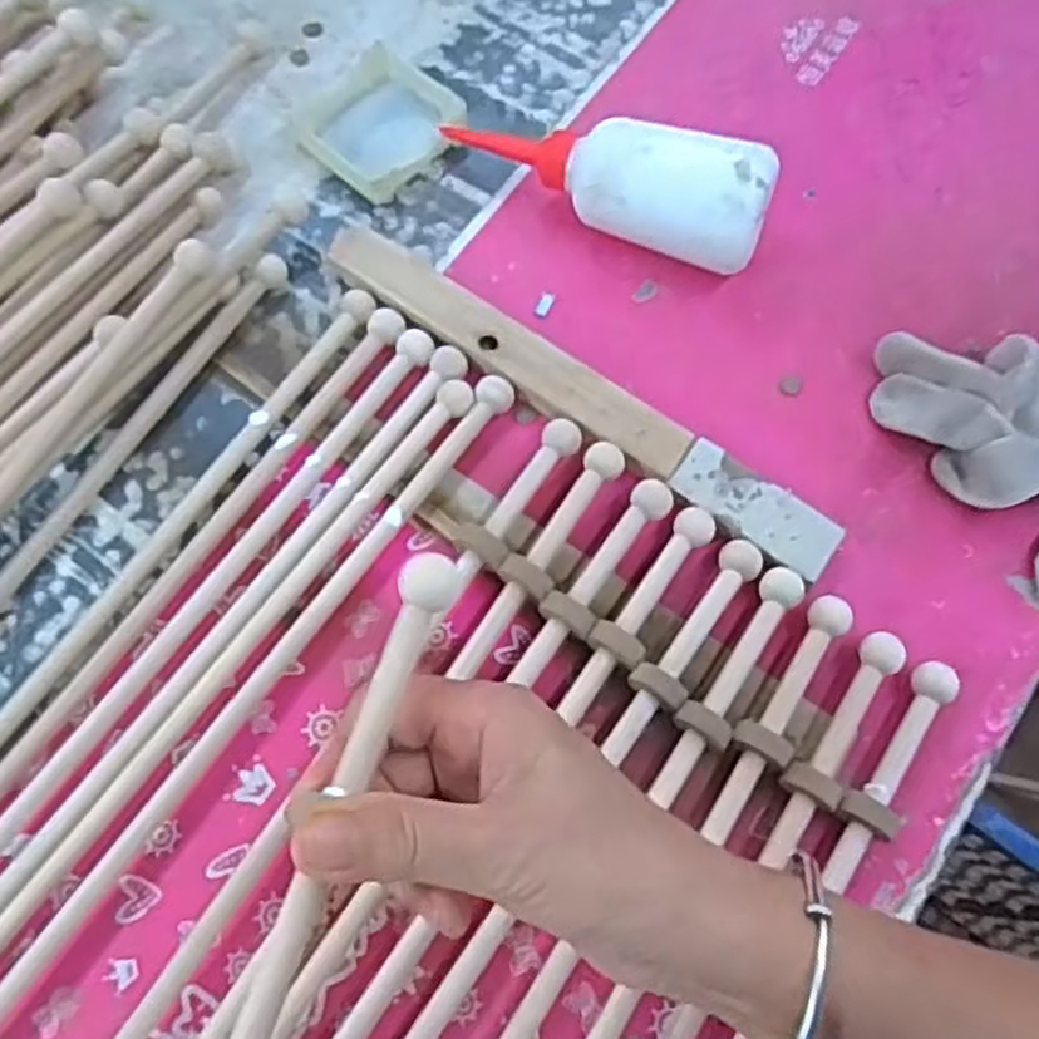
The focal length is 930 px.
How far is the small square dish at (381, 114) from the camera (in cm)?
52.5
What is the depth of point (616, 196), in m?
0.460
